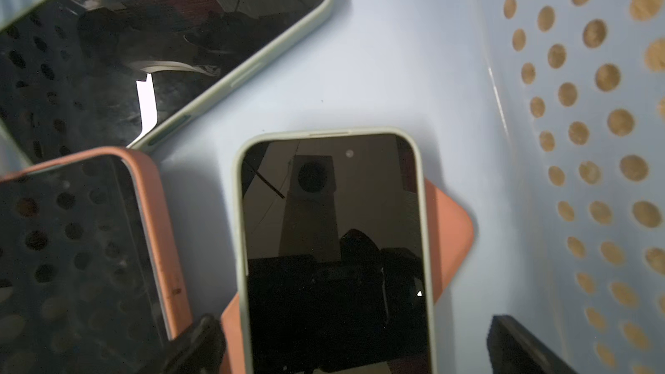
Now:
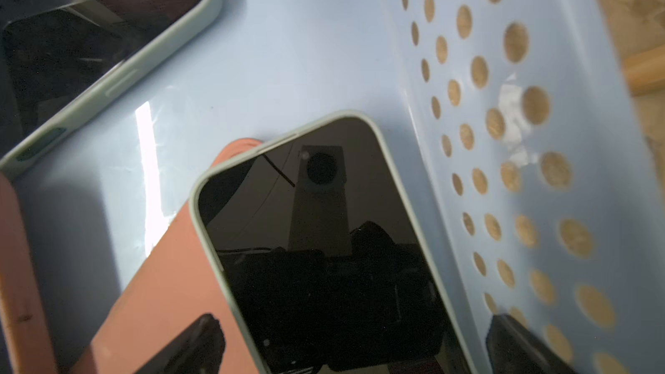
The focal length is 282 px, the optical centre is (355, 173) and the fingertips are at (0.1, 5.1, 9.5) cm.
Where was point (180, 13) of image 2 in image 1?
[301, 12]
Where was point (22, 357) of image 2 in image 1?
[177, 325]
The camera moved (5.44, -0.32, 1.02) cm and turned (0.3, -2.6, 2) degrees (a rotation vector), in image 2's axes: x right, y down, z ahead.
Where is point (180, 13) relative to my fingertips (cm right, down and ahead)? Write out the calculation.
Same point in image 1: (301, 12)
Lens distortion: small
Corrected for the turn = (301, 12) rotated by (-0.3, 2.6, -2) degrees = (309, 17)
Disparity in x = 309 - 180 = 129 px
Pixels from centre = 309 - 355 = -46 px
Depth = (focal length · move right - pixels from centre · move ahead) / disparity = (282 · 5.44 - (-46) · 1.02) / 129 = (1534.08 - (-46.92)) / 129 = 1581 / 129 = 12.3 cm
Right of the camera ≈ -7.7 cm
Down from the camera ≈ -6.6 cm
From the fingertips = (right, down, depth) - fingertips = (-7.7, -6.6, 12.3) - (0.1, 5.1, 9.5) = (-7.8, -11.7, 2.8) cm
Would closing now pinch that exact spot? no
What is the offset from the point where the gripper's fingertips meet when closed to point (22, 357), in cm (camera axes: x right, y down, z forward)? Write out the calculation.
Same point in image 1: (177, 325)
Lens distortion: small
Corrected for the turn = (177, 325) rotated by (-0.3, 2.6, -2) degrees = (199, 329)
Disparity in x = 199 - 22 = 177 px
Pixels from centre = 199 - 355 = -156 px
Depth = (focal length · move right - pixels from centre · move ahead) / disparity = (282 · 5.44 - (-156) · 1.02) / 177 = (1534.08 - (-159.12)) / 177 = 1693.2 / 177 = 9.6 cm
Right of the camera ≈ -11.4 cm
Down from the camera ≈ 5.8 cm
From the fingertips = (right, down, depth) - fingertips = (-11.4, 5.8, 9.6) - (0.1, 5.1, 9.5) = (-11.5, 0.7, 0.1) cm
Would closing now pinch that exact spot? no
